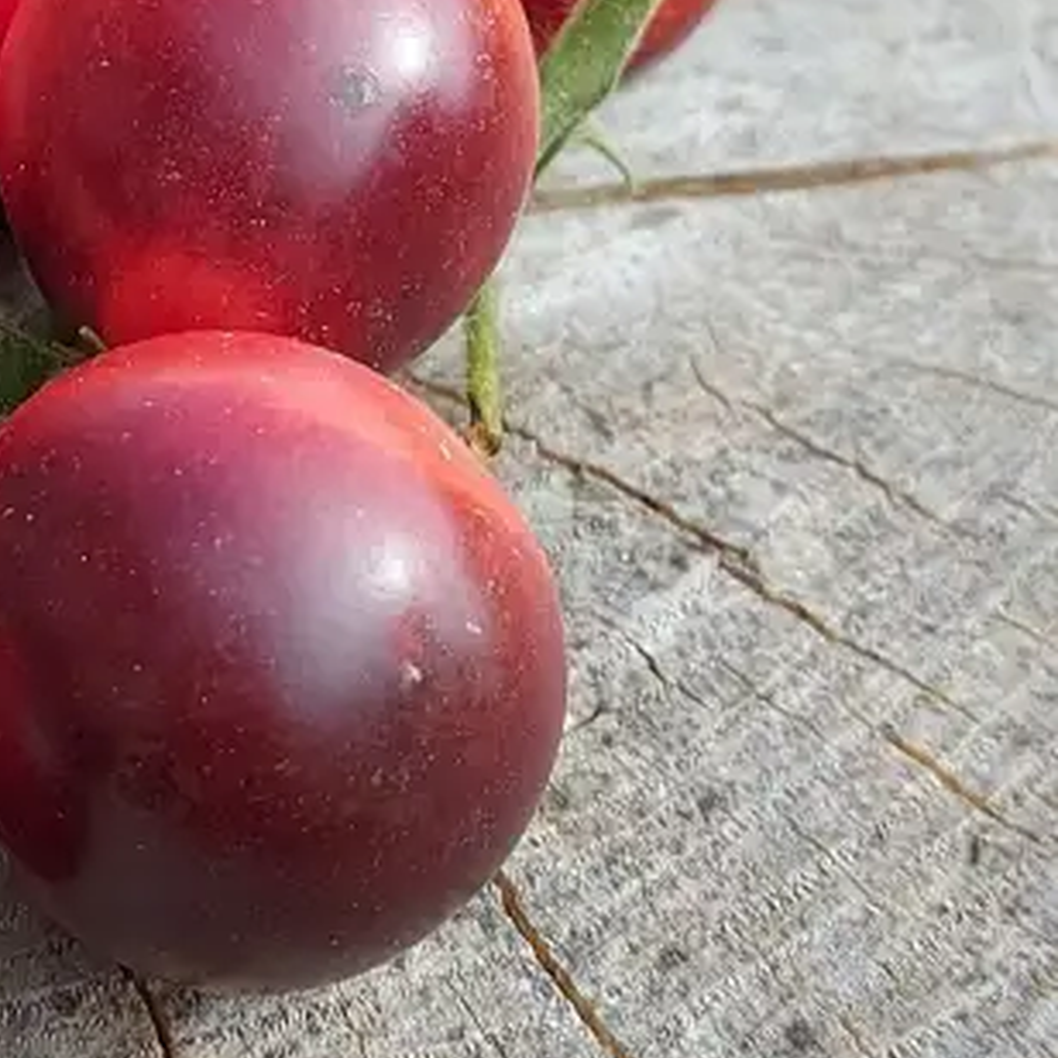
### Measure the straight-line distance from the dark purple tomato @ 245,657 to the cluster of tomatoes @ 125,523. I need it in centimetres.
They're about 0.9 cm apart.

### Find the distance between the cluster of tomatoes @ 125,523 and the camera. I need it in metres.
Looks like 0.219 m.

